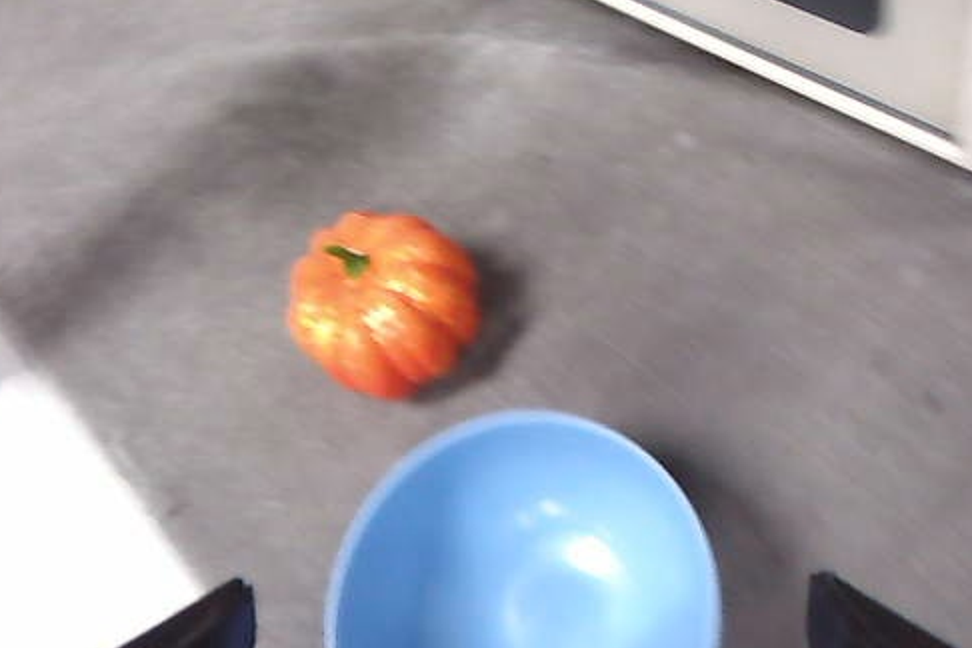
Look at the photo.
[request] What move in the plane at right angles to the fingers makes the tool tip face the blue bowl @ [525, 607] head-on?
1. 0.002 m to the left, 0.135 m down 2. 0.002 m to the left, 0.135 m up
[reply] 1
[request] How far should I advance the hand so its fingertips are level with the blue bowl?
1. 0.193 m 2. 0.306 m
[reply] 1
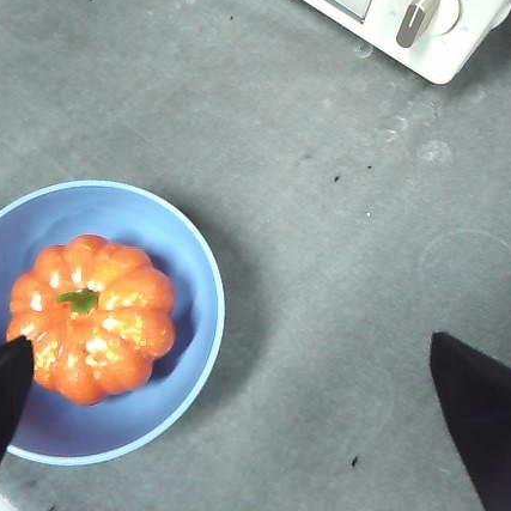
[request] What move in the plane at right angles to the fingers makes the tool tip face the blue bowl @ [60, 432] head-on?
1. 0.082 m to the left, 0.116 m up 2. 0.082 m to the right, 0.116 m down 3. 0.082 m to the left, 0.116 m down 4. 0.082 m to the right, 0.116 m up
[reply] 3
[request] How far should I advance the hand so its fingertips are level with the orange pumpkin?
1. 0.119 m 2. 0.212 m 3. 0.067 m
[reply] 1
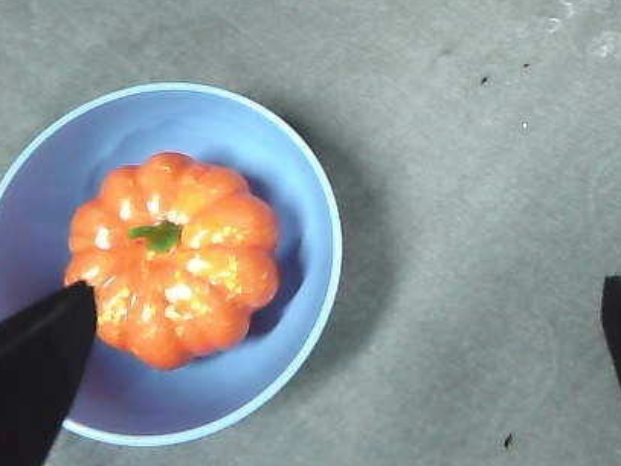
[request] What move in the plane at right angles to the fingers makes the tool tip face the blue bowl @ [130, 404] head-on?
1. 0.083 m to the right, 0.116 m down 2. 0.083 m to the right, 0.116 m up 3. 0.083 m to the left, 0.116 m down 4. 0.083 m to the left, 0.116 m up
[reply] 3
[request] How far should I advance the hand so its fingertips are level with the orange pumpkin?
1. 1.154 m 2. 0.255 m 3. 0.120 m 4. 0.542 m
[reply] 3
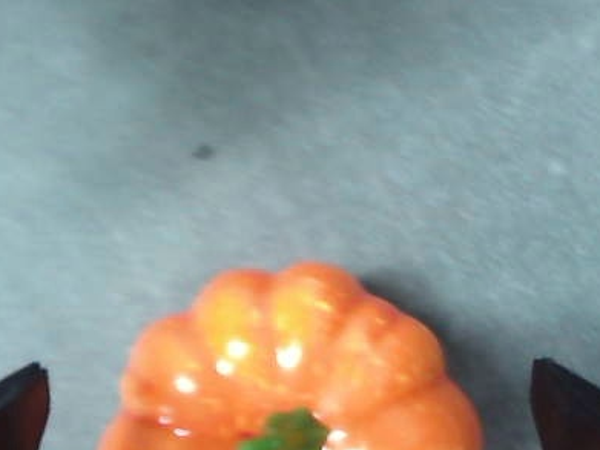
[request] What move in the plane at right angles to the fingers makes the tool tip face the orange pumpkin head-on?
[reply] 0.000 m to the left, 0.018 m down.
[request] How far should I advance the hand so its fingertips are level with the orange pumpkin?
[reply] 0.007 m.
